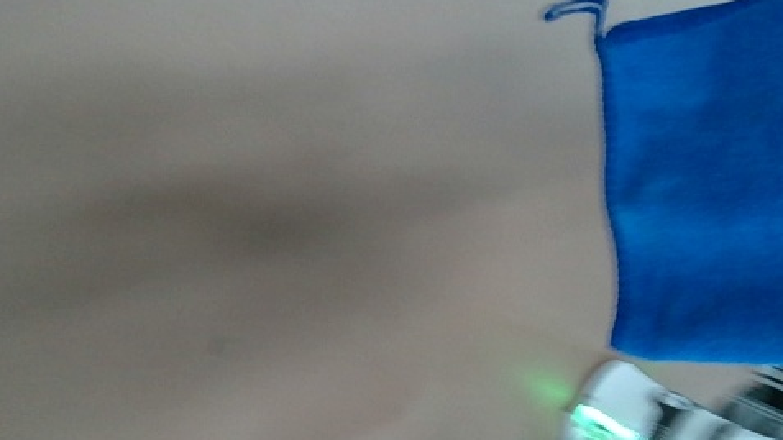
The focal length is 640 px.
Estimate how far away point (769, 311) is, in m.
0.246
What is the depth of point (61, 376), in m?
0.525
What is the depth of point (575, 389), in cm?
102.1
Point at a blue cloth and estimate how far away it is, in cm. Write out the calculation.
Location: (742, 104)
Edges: (712, 7), (712, 360)
Span in the image = 360 - 7 = 353 px
Physical span: about 14.8 cm
Distance from the camera = focal length * physical span / span in the image = 640 * 14.8 / 353 = 26.8 cm
